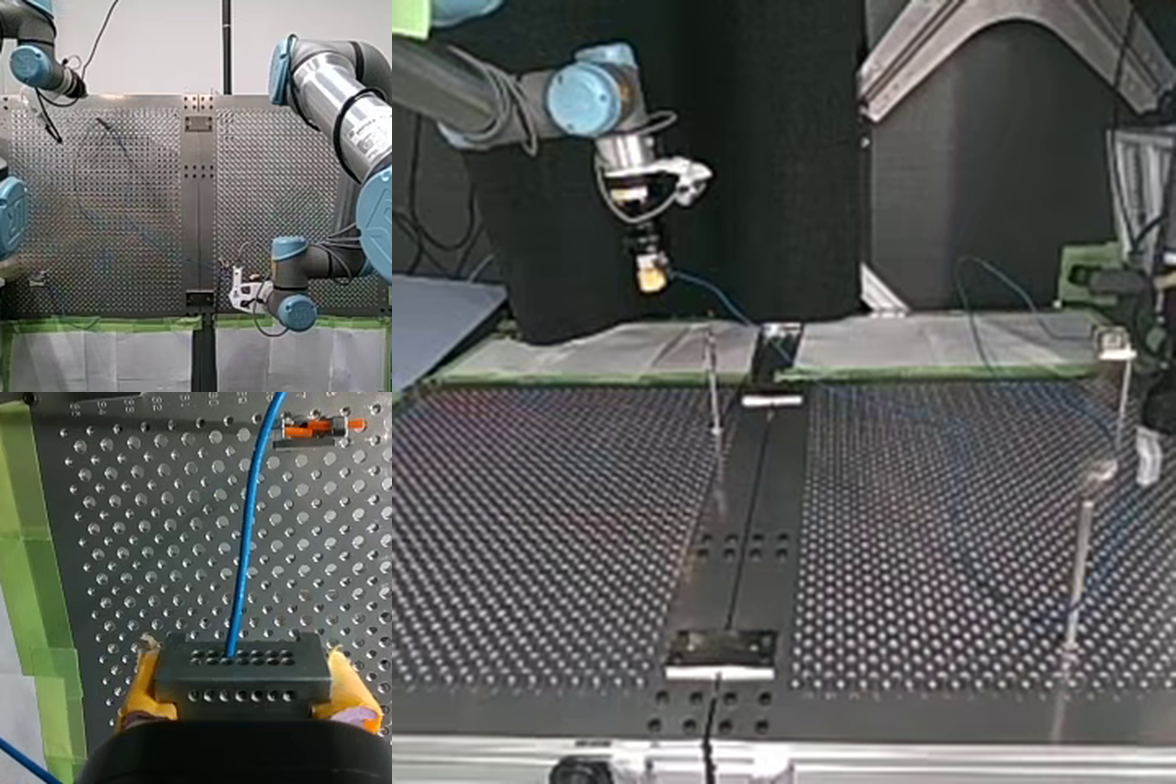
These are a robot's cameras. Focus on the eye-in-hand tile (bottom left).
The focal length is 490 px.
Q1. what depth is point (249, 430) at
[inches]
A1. 13.7 inches

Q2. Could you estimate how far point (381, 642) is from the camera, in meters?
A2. 0.377 meters

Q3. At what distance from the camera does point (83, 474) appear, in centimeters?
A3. 37.9 centimeters

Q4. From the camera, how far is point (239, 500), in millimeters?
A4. 362 millimeters

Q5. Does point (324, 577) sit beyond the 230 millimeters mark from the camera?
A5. yes

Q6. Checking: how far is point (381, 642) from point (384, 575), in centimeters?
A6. 5.6 centimeters

